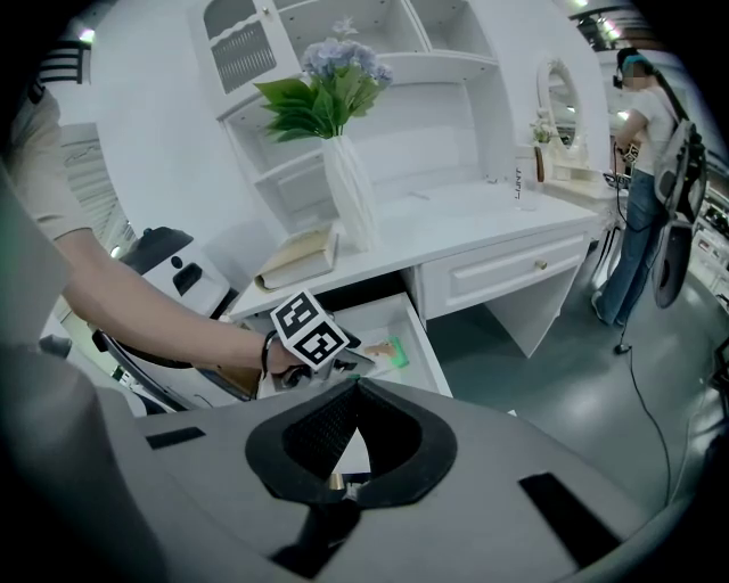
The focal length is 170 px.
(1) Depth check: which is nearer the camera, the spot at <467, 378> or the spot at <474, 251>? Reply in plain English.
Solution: From the camera's viewpoint, the closer of the spot at <467, 378> and the spot at <474, 251> is the spot at <474, 251>.
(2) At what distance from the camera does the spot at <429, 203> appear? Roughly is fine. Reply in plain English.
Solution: In camera coordinates, the spot at <429, 203> has a depth of 0.51 meters.
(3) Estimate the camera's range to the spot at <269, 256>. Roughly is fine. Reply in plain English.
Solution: Relative to the camera, the spot at <269, 256> sits at a depth of 0.87 meters.
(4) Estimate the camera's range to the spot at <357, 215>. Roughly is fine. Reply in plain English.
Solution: The picture puts the spot at <357, 215> at a depth of 0.29 meters.
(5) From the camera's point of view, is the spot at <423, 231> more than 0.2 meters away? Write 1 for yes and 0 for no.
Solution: 1
